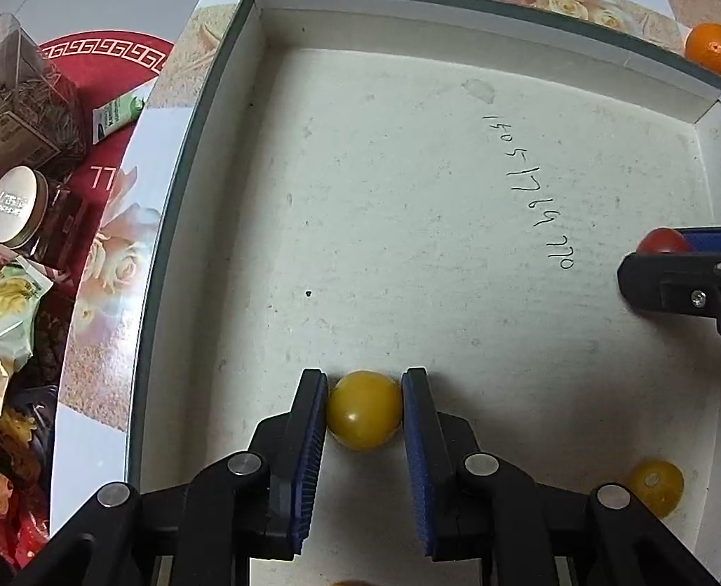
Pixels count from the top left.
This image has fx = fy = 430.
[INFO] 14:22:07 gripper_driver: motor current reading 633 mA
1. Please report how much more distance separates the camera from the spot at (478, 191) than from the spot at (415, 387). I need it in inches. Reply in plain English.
Seen from the camera, the spot at (478, 191) lies further off than the spot at (415, 387) by about 1.2 inches.
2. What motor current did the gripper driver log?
The gripper driver logged a motor current of 633 mA.
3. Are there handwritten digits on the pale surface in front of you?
Yes, a string of digits is handwritten on it.
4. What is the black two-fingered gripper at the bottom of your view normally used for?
It is normally used for grasping and holding objects so they can be picked up and moved.
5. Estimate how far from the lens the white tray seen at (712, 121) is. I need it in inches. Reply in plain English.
From the lens, the white tray seen at (712, 121) is about 5.4 inches away.
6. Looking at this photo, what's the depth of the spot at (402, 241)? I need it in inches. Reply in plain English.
Seen from the camera, the spot at (402, 241) lies at a depth of 5.5 inches.
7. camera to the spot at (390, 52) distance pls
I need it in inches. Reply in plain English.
The depth of the spot at (390, 52) is 6.1 inches.
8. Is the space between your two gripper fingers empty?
No, it isn't.
